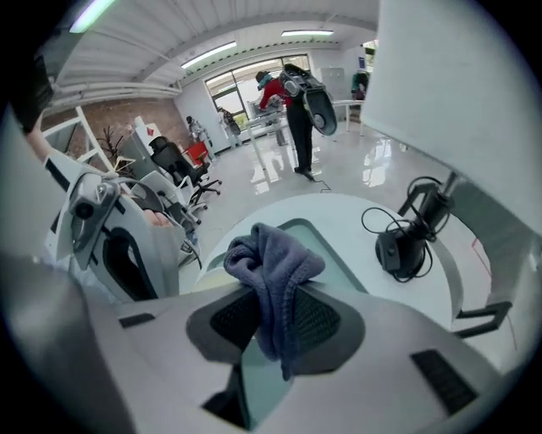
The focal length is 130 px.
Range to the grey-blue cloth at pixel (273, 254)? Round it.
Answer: 0.1 m
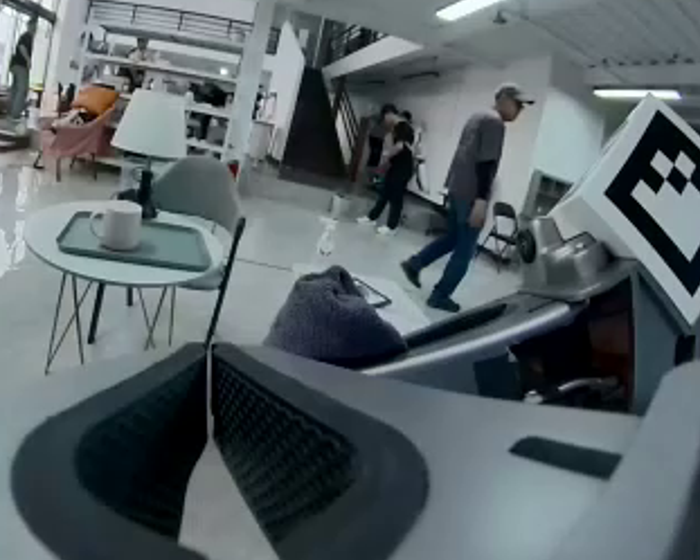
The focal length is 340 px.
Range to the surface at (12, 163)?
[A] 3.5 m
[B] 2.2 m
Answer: [B] 2.2 m
